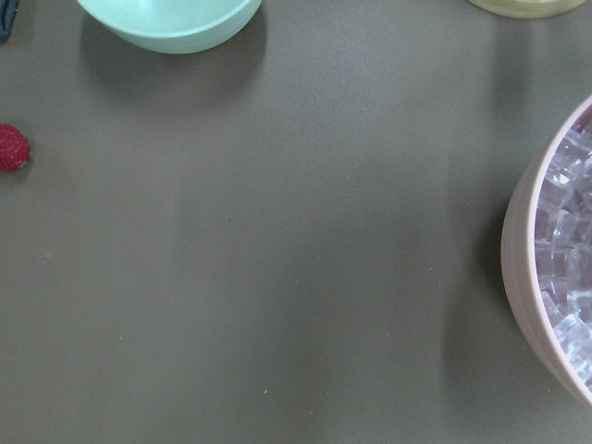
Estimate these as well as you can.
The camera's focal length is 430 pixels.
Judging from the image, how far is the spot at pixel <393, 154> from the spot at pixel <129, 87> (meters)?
The distance is about 0.194 m.
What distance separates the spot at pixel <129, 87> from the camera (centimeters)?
Approximately 30.5 cm.
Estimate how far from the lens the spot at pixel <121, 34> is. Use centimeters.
Its depth is about 25.9 cm.
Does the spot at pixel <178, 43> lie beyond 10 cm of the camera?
Yes.
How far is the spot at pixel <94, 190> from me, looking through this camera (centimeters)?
29.4 cm from the camera.
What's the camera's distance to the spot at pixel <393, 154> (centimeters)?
About 29.7 cm from the camera.
